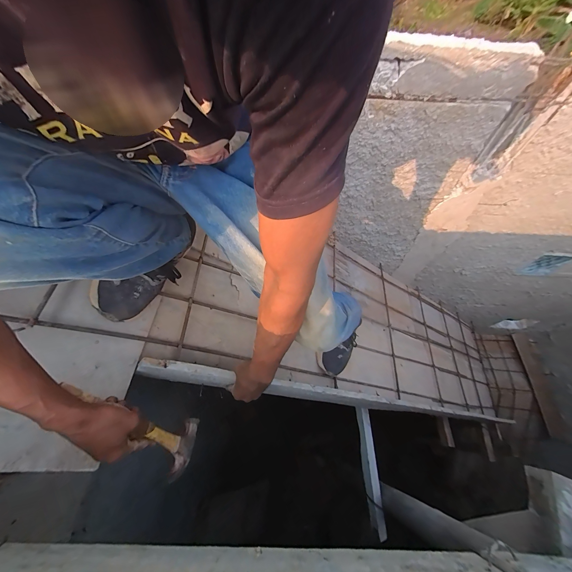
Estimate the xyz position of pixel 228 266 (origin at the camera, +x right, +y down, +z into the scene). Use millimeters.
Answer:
(-176, -60, 755)

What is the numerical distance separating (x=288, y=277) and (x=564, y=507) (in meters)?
0.594

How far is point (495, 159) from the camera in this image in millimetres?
852

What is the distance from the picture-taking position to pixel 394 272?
1.395 m

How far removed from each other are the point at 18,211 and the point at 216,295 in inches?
20.48

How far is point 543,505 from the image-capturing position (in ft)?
1.377

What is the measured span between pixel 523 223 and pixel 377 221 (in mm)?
599

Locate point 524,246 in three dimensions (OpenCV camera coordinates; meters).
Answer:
(1.137, -0.187, 1.177)

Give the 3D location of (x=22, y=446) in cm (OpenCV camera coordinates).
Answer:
(-40.2, 24.5, 37.6)

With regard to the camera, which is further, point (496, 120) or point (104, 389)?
point (496, 120)

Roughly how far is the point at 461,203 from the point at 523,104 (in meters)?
0.329

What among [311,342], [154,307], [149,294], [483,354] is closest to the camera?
[311,342]

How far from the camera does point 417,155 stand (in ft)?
2.666

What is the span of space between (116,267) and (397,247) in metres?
1.203

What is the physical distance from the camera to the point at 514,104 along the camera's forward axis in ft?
2.365

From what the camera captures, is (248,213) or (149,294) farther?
(149,294)

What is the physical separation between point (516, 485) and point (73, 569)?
7.741ft

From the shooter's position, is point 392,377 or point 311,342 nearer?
point 311,342

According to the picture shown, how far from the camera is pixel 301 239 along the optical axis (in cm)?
26.7

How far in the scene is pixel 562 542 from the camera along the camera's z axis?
38.3cm

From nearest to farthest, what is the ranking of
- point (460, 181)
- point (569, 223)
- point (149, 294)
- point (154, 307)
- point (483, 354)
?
point (149, 294) < point (154, 307) < point (460, 181) < point (569, 223) < point (483, 354)

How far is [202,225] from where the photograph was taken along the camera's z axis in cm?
37.8

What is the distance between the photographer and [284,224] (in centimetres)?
25.5
